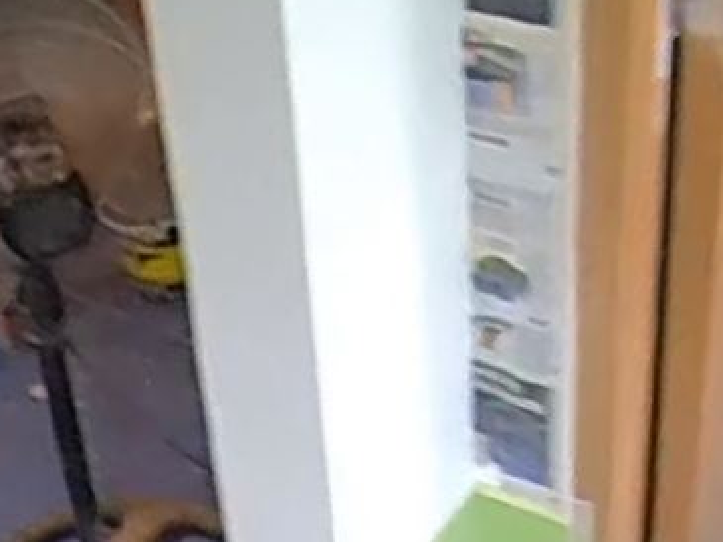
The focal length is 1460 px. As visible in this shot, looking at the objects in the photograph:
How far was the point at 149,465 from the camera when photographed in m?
2.111

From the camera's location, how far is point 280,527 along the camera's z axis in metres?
1.295

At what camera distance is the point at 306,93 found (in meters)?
1.236

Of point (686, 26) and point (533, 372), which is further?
point (533, 372)

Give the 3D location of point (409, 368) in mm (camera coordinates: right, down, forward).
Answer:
(45, 91, 1358)

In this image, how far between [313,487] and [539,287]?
0.266m

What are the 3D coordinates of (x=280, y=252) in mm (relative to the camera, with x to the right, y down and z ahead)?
(-62, -14, 1134)

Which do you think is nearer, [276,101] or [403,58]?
[276,101]

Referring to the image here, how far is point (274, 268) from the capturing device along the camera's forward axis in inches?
45.05

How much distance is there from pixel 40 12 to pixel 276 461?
0.552m

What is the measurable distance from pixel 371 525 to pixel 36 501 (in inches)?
37.84

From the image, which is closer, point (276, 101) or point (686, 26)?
point (276, 101)

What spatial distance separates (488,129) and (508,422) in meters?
0.308

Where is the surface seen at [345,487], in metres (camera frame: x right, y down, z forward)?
(-0.015, 0.214, 1.432)

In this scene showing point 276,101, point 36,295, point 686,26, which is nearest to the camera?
point 276,101

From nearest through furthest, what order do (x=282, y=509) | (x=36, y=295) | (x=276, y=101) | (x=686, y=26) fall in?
(x=276, y=101), (x=686, y=26), (x=282, y=509), (x=36, y=295)

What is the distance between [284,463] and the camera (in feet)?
4.131

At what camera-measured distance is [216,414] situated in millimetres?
1243

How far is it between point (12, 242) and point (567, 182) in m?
0.657

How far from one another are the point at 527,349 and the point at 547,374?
0.106 ft

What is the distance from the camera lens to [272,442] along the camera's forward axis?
1.245 metres

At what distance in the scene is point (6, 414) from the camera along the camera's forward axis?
7.357 feet

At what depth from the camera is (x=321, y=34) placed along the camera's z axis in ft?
3.915
